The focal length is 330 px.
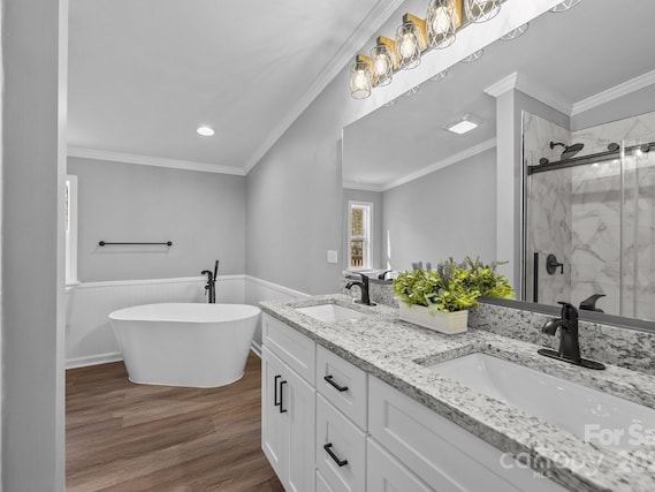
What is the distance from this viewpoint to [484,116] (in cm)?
126

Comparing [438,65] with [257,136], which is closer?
[438,65]

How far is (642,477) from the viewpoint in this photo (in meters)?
0.43

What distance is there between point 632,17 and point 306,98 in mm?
1987

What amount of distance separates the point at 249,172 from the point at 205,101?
159 cm

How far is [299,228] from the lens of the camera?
107 inches

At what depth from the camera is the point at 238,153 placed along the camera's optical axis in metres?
3.71

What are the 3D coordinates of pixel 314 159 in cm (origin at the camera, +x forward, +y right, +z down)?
(246, -9, -65)

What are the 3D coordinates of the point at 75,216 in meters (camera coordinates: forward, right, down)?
(3.41, -2.57, -0.31)

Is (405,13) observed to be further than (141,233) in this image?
No

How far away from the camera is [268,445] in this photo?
1706 mm

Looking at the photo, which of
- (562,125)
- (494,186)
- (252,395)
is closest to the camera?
(562,125)

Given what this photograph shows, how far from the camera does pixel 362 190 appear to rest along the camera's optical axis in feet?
6.32

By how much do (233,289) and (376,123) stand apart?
10.0 feet

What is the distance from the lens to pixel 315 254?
245 centimetres

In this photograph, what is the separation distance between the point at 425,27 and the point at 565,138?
2.87 ft

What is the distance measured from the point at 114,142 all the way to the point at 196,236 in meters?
1.27

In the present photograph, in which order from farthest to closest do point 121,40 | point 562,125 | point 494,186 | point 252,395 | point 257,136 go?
point 257,136
point 252,395
point 121,40
point 494,186
point 562,125

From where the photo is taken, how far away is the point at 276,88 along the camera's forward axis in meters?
2.42

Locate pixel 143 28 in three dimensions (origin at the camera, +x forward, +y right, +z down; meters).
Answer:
(1.76, -0.97, -1.15)

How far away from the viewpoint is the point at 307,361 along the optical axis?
1.26m

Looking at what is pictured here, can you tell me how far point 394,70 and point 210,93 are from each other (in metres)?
1.45

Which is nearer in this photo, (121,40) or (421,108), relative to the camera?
(421,108)
